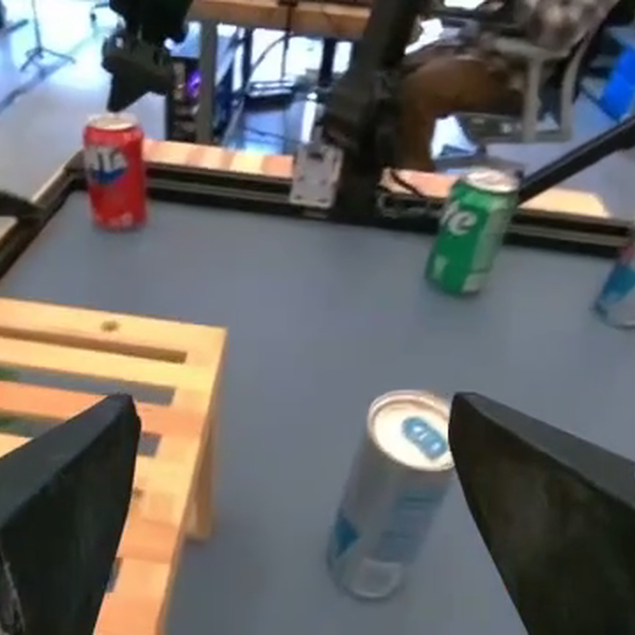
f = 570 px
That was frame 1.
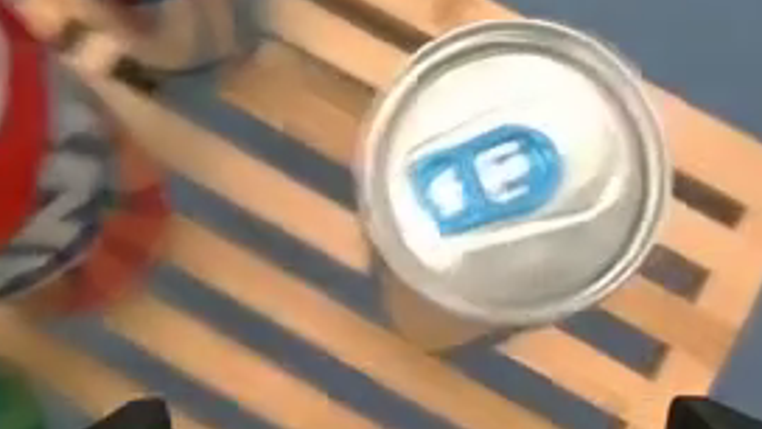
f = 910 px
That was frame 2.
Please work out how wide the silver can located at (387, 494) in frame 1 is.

I'd put it at 1.9 inches.

